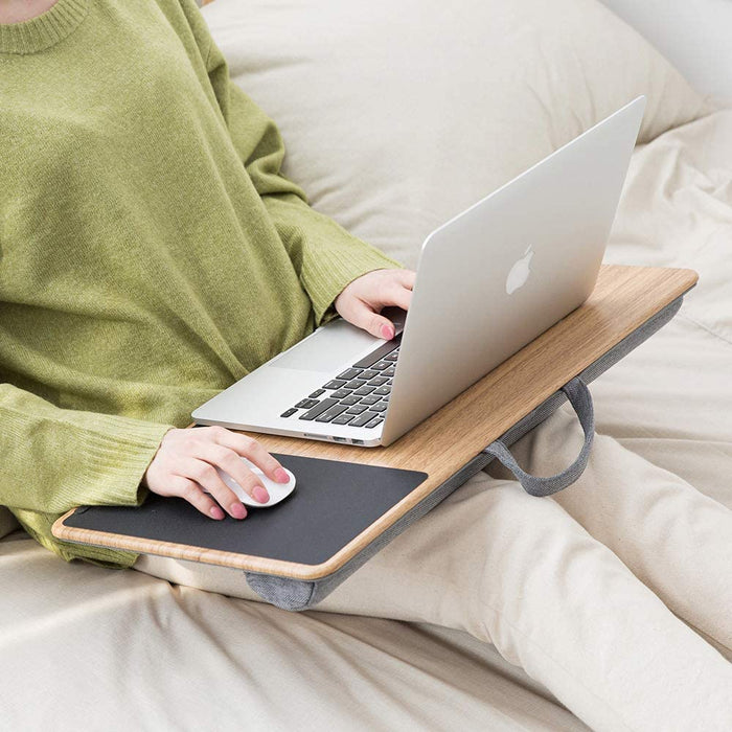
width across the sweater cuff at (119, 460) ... 0.1 m.
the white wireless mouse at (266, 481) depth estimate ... 1.5 m.
